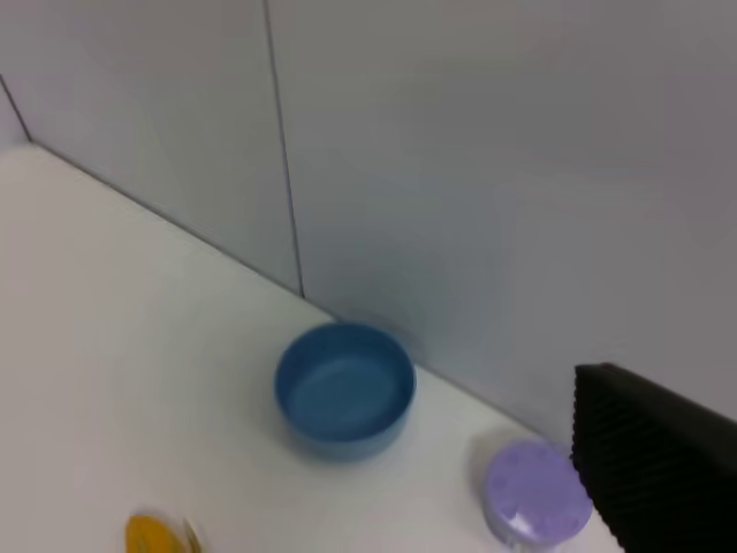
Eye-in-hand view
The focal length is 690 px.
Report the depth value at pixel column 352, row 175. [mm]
503 mm
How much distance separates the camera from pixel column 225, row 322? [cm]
67.8 cm
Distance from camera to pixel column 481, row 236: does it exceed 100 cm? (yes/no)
No
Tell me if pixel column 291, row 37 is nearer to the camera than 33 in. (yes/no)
Yes
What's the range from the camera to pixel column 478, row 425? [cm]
60.0 cm
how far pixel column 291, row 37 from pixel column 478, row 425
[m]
0.351 m
